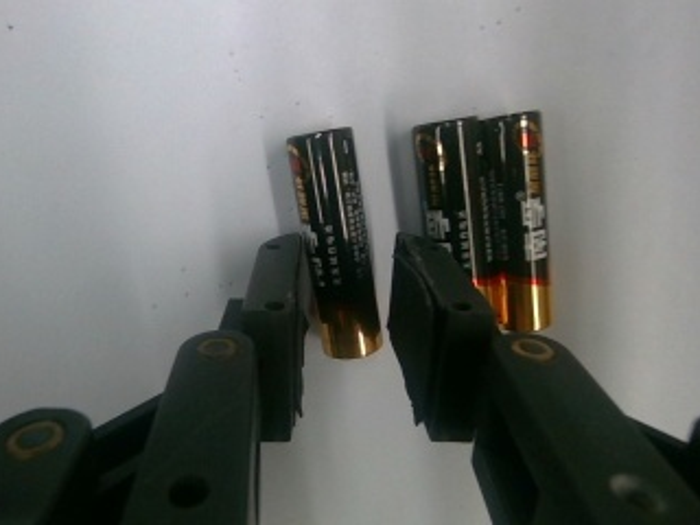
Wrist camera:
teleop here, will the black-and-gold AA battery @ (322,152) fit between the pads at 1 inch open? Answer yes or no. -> yes
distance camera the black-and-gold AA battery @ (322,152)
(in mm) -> Around 99 millimetres.
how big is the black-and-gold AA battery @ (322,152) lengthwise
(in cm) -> That's around 4.7 centimetres.
